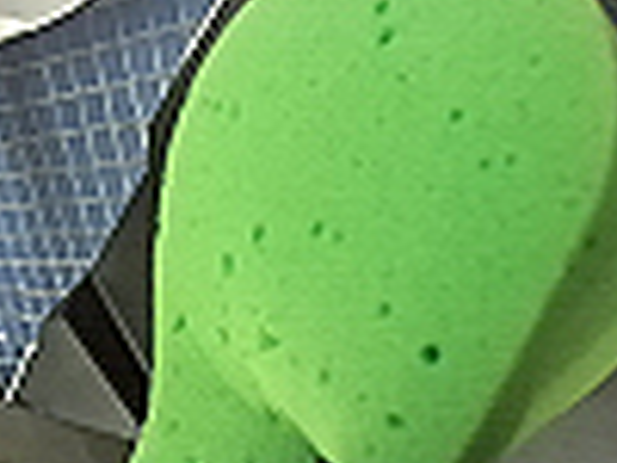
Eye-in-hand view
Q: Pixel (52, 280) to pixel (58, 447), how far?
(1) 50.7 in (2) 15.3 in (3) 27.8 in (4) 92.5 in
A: (3) 27.8 in
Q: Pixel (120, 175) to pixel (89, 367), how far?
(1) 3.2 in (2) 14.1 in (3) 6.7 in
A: (2) 14.1 in
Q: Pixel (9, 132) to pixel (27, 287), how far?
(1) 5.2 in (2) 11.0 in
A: (2) 11.0 in
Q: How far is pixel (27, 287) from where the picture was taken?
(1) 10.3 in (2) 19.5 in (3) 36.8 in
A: (3) 36.8 in
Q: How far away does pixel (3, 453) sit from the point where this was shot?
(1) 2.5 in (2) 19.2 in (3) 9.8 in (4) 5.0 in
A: (3) 9.8 in
